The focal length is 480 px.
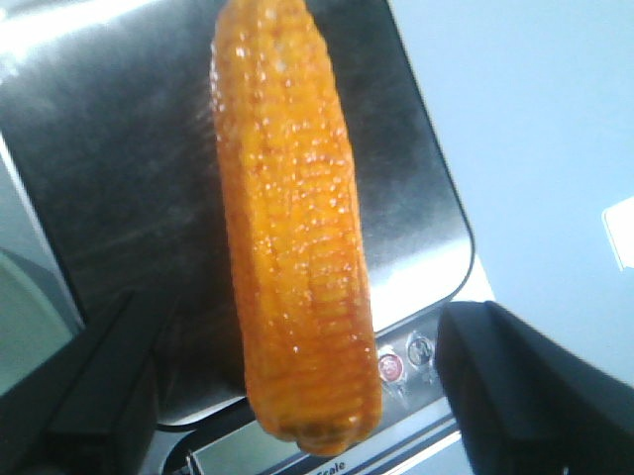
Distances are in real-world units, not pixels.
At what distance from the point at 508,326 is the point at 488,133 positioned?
6.19 inches

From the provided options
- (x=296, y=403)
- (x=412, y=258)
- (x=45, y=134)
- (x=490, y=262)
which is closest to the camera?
(x=296, y=403)

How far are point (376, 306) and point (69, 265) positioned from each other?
0.101m

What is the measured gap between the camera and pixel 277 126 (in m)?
0.127

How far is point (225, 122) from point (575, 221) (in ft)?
0.623

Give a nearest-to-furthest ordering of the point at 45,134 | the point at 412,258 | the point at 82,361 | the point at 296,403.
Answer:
the point at 82,361, the point at 296,403, the point at 45,134, the point at 412,258

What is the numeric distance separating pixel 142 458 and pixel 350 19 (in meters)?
0.150

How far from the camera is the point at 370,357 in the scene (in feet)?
0.418

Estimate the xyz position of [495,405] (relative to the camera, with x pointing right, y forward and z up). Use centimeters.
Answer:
(2.9, 7.9, -3.1)

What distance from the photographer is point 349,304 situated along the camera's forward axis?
0.414 feet

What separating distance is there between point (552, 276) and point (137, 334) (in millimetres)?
207

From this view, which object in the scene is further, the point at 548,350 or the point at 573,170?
the point at 573,170

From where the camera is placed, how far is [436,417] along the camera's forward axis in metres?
0.191

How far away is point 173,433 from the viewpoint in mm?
166

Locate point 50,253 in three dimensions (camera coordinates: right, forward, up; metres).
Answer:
(-0.081, 0.149, -0.012)

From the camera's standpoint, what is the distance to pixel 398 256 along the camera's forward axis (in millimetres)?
176

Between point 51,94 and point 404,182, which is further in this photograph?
point 404,182

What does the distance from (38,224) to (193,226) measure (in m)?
0.046

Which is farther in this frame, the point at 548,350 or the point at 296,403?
the point at 296,403

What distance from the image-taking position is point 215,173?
0.161 metres

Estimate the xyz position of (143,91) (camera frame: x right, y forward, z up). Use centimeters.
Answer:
(-5.6, 15.6, 4.0)

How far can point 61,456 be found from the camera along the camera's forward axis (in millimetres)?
68

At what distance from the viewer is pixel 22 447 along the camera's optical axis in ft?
0.212
